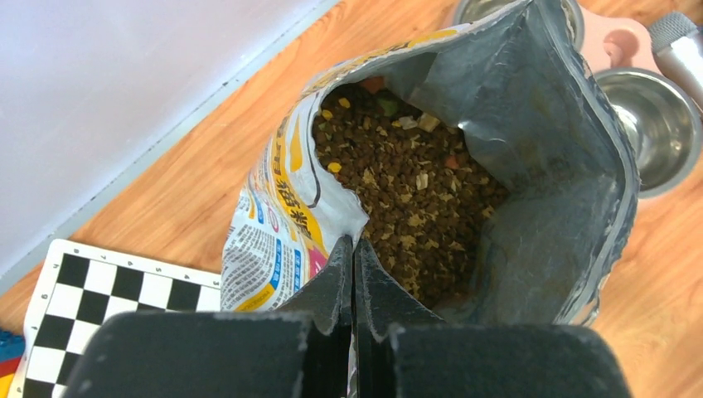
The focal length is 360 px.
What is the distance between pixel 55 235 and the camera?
17.68 inches

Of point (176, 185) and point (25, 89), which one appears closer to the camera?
point (25, 89)

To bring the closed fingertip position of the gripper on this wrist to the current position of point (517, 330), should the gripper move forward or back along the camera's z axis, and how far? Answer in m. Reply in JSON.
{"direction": "back", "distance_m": 0.115}

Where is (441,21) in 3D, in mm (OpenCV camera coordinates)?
(102, -222, 437)

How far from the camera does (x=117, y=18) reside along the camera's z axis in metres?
0.31

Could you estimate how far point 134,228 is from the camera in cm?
44.0

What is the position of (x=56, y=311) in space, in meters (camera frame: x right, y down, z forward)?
(-0.368, 0.133, 0.433)

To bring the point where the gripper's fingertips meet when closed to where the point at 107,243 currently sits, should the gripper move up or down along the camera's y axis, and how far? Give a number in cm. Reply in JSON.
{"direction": "down", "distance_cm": 3.4}

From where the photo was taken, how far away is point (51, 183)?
1.313 ft

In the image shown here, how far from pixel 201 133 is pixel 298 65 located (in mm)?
148

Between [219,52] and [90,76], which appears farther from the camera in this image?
[219,52]

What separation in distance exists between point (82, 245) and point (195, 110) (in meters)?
0.22

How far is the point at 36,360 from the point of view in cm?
42.6

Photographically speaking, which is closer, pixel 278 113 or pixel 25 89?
pixel 25 89

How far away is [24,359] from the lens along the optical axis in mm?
428

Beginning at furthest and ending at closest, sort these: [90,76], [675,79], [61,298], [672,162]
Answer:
[61,298] → [675,79] → [672,162] → [90,76]

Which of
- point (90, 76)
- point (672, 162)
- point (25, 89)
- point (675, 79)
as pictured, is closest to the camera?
point (25, 89)

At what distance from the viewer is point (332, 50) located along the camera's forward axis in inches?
17.52

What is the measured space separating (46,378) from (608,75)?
2.340 feet

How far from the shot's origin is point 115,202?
1.464 feet

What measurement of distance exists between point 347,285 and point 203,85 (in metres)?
0.43

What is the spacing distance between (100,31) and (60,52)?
1.43 inches

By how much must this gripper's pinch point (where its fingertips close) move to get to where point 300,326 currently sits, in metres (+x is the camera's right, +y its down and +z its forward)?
(-0.004, -0.006, -0.116)

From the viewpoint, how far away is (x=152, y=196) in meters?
0.44

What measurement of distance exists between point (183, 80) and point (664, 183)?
1.708 feet

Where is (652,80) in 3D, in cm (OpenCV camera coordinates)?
(29.4, -12.1, 35.3)

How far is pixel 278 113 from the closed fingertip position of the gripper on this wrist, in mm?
333
